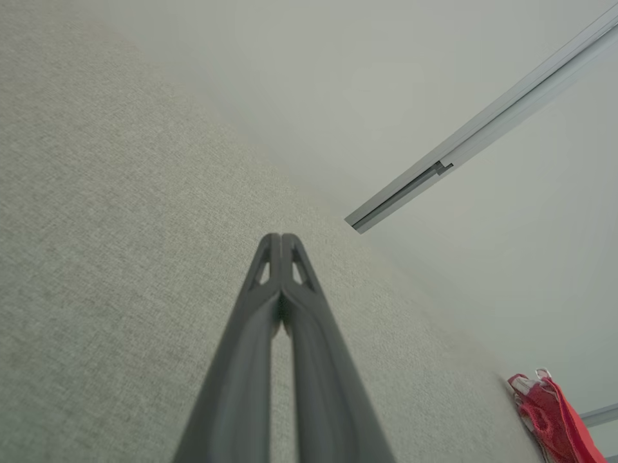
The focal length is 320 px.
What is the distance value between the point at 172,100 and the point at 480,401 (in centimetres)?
51.3

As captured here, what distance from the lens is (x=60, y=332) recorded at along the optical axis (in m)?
0.134

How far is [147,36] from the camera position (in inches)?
24.20

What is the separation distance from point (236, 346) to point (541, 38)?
76.2 centimetres

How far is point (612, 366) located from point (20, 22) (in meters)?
1.518

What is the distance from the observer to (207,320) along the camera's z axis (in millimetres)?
191

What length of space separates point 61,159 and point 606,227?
101.6 cm

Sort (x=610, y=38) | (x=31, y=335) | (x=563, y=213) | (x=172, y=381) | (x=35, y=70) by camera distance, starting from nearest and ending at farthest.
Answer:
(x=31, y=335)
(x=172, y=381)
(x=35, y=70)
(x=610, y=38)
(x=563, y=213)

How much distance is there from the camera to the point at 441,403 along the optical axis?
329 millimetres

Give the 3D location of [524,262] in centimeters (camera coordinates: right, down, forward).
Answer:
(54.8, 7.9, 82.6)

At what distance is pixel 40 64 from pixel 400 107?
599 millimetres

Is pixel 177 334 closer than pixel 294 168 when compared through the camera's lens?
Yes

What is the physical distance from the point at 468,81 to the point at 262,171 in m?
0.490

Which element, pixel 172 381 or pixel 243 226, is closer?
pixel 172 381

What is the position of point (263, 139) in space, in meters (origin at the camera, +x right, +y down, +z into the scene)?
(-0.103, -0.212, 0.707)

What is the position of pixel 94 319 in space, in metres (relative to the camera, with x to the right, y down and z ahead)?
(-0.105, 0.043, 0.147)

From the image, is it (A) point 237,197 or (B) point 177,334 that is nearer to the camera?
(B) point 177,334

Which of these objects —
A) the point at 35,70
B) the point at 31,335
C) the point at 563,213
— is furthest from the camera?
the point at 563,213

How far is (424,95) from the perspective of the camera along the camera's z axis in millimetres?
635

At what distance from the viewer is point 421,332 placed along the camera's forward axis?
40.3 centimetres

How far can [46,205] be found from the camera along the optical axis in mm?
161

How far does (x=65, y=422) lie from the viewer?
119 millimetres

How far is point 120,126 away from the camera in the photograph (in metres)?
0.241
